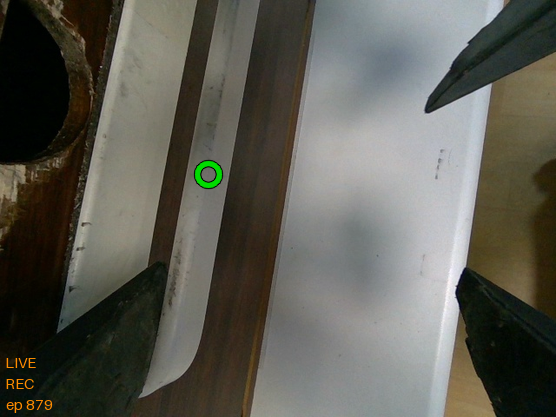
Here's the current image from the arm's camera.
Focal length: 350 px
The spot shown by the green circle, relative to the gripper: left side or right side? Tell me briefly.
That's left.
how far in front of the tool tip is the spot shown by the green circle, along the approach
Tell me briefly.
0.008 meters along the approach axis.
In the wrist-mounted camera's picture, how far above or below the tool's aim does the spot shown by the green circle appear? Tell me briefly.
Around 0.032 meters up, I think.
